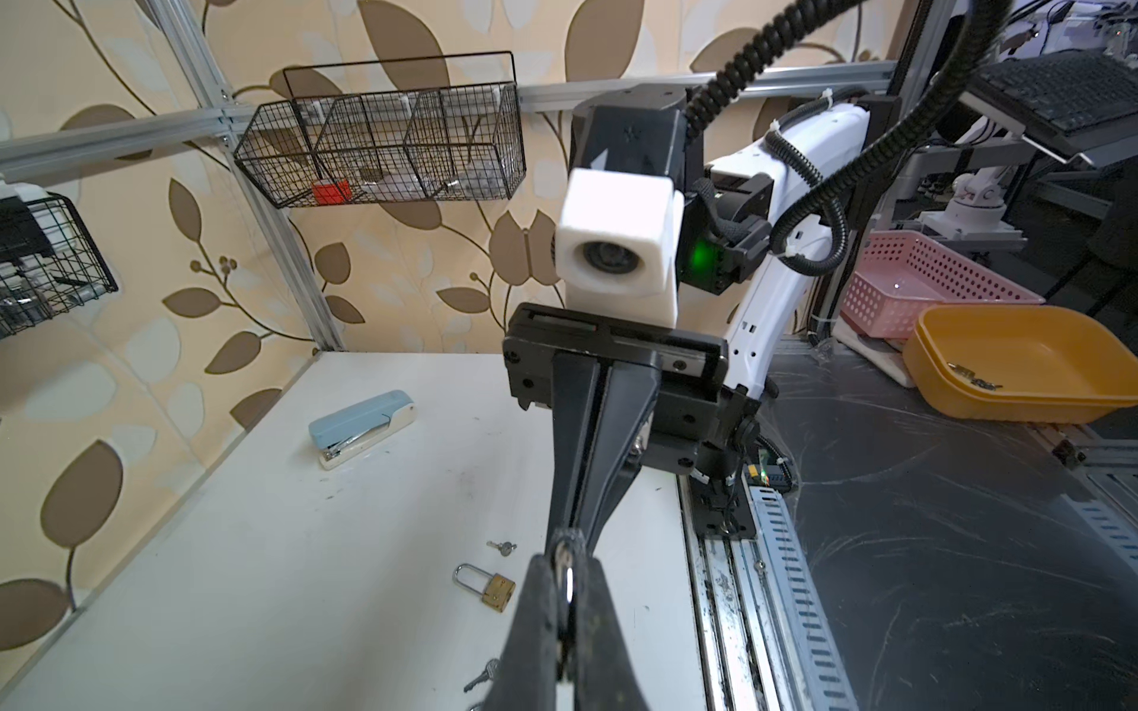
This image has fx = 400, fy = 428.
required jaw opening for the blue stapler = 0.07 meters
more distant: the blue stapler or the brass padlock = The blue stapler
range the brass padlock @ (495, 593) to the blue stapler @ (365, 423) = 0.32 meters
